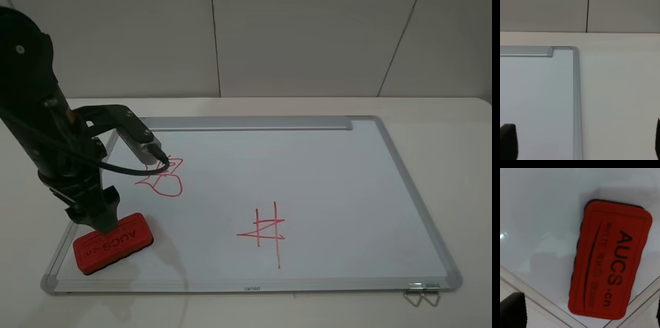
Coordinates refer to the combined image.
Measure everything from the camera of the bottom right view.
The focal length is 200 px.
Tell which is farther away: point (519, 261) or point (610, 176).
Point (519, 261).
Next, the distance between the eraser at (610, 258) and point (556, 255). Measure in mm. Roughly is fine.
52 millimeters.
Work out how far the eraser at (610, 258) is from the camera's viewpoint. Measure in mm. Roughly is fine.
175 millimeters.
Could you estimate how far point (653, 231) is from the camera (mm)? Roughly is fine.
182 millimeters.
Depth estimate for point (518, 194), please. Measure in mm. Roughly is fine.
178 millimeters.
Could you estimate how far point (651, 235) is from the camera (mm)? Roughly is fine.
184 millimeters.
